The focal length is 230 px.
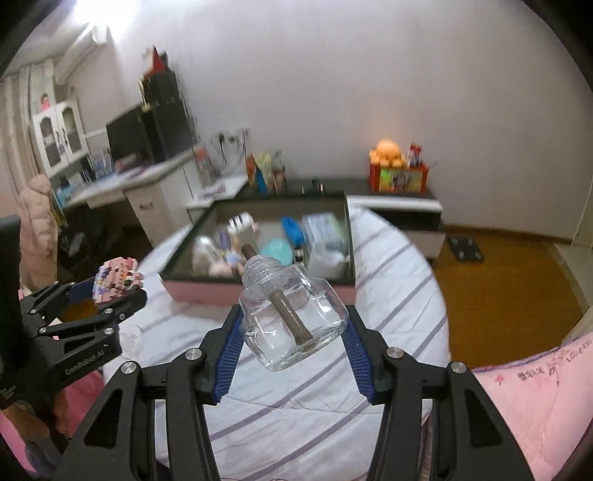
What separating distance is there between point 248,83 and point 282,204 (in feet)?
3.73

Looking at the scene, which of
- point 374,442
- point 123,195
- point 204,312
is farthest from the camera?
point 123,195

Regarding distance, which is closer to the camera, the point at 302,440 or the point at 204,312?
the point at 302,440

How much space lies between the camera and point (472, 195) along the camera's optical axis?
123.6 centimetres

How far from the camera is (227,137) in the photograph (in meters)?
1.32

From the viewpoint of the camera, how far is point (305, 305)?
4.46 inches

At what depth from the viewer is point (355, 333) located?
90mm

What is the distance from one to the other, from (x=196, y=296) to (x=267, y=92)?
1288mm

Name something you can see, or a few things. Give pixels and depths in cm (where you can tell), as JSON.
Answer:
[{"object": "clear glass bottle", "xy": [292, 318]}, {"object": "pink blanket", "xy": [534, 399]}, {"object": "orange plush", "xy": [389, 155], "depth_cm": 105.5}]

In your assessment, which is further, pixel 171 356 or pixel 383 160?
pixel 383 160

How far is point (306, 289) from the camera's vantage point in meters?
0.12

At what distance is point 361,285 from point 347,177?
48.16 inches

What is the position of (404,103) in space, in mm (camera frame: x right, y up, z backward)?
(655, 875, -996)

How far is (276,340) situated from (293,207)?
37.8 centimetres

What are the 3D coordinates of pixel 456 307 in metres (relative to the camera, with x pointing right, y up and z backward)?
(0.884, -0.290, -0.971)

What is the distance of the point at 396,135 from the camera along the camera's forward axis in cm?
114.1

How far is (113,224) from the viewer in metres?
1.98

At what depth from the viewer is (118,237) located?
202.3 cm
